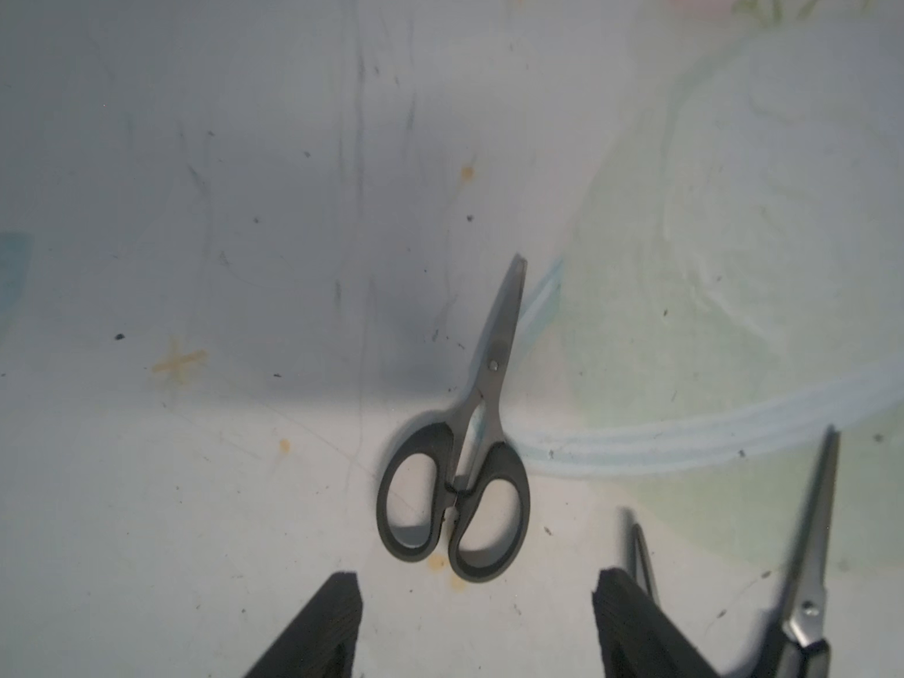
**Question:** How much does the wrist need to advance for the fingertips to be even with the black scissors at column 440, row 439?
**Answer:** About 0.060 m.

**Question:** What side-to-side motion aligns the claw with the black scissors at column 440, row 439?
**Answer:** Maybe 0.014 m to the left.

